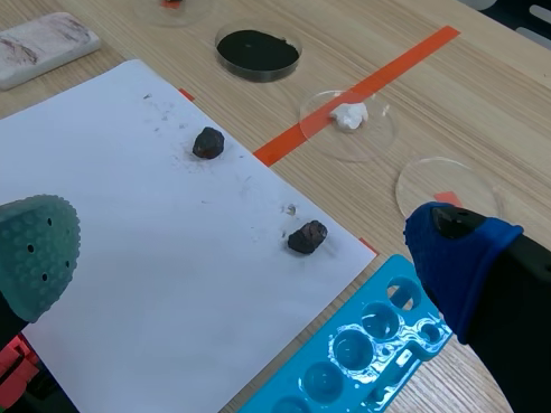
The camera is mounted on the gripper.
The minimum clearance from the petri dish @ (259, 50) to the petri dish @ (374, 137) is 3.3 centimeters.
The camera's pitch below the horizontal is 55 degrees.
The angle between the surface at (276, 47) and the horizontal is 3 degrees.
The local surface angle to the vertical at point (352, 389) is 84 degrees.
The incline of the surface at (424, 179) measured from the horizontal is 1 degree.
